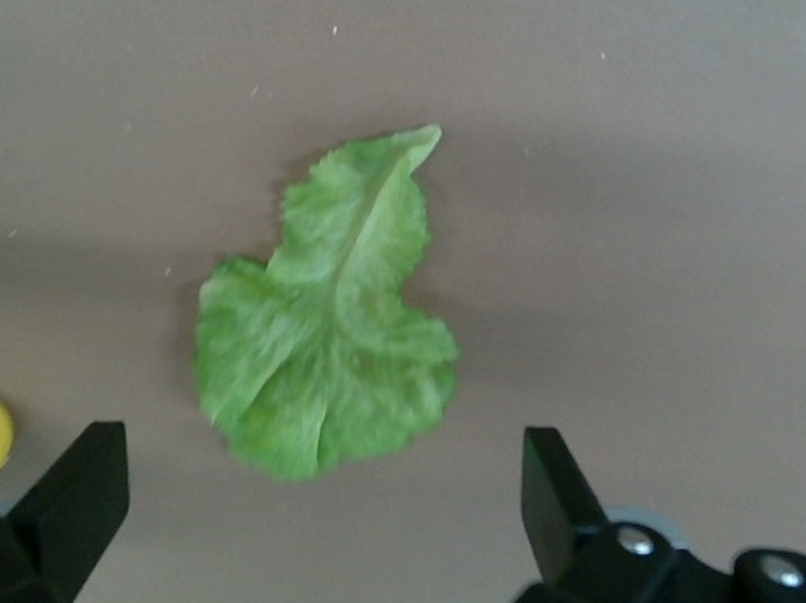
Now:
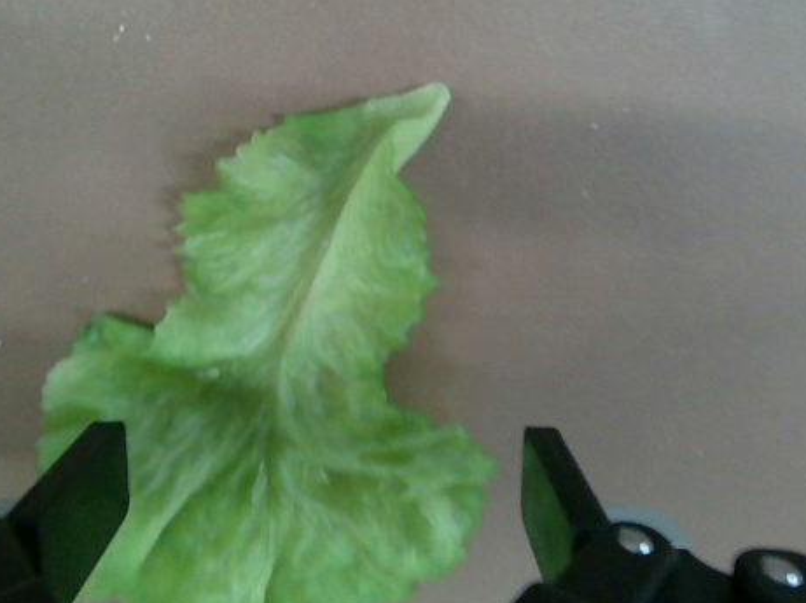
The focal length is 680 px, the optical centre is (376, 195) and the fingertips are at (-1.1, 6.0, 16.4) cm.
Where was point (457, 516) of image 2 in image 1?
[438, 389]
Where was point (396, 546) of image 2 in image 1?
[400, 405]
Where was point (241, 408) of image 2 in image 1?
[311, 314]
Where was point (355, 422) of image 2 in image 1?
[382, 318]
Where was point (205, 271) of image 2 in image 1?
[296, 230]
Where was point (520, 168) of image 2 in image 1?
[482, 174]
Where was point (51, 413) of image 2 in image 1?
[204, 310]
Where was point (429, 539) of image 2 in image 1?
[420, 402]
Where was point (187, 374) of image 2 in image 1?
[282, 291]
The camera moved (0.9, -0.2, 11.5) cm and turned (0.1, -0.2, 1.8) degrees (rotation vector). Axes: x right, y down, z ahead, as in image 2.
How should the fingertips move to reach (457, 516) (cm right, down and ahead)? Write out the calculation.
In image 1: (438, 389)
Lens distortion: small
With the camera's turn undone = (438, 389) rotated by (-0.1, 0.2, -1.8) degrees = (447, 388)
Shift in y = 388 - 516 = -128 px
Pixels from centre = 388 - 195 = 193 px
Depth = (focal length * move down - pixels from centre * move ahead) / shift = (680 * (-0.2) - 193 * 11.5) / (-128) = (-136 - 2219.5) / (-128) = -2355.5 / (-128) = 18.4 cm
Right of the camera = (x - centre x) * depth / focal length = (457 - 376) * 18.4 / 680 = 2.2 cm
Down from the camera = (y - centre y) * depth / focal length = (516 - 195) * 18.4 / 680 = 8.7 cm
Offset = (right, down, depth) - fingertips = (2.2, 8.7, 18.4) - (-1.1, 6.0, 16.4) = (3.3, 2.7, 2.0) cm
Between the fingers? no
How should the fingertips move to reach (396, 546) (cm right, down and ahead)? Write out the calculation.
In image 1: (400, 405)
Lens distortion: small
With the camera's turn undone = (400, 405) rotated by (-0.1, 0.2, -1.8) degrees = (409, 405)
Shift in y = 405 - 546 = -141 px
Pixels from centre = 405 - 195 = 210 px
Depth = (focal length * move down - pixels from centre * move ahead) / shift = (680 * (-0.2) - 210 * 11.5) / (-141) = (-136 - 2415) / (-141) = -2551 / (-141) = 18.1 cm
Right of the camera = (x - centre x) * depth / focal length = (396 - 376) * 18.1 / 680 = 0.5 cm
Down from the camera = (y - centre y) * depth / focal length = (546 - 195) * 18.1 / 680 = 9.3 cm
Offset = (right, down, depth) - fingertips = (0.5, 9.3, 18.1) - (-1.1, 6.0, 16.4) = (1.6, 3.3, 1.7) cm
Between the fingers? no
